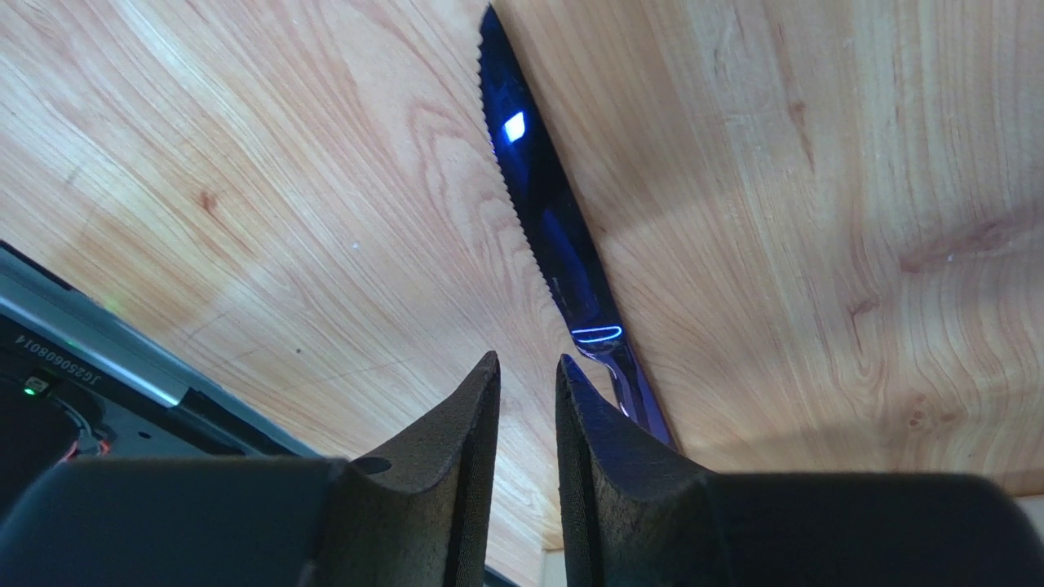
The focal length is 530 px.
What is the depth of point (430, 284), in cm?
18.0
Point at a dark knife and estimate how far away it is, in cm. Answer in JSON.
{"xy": [527, 157], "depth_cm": 13.9}
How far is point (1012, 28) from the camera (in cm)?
10.8
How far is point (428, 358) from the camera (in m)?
0.211
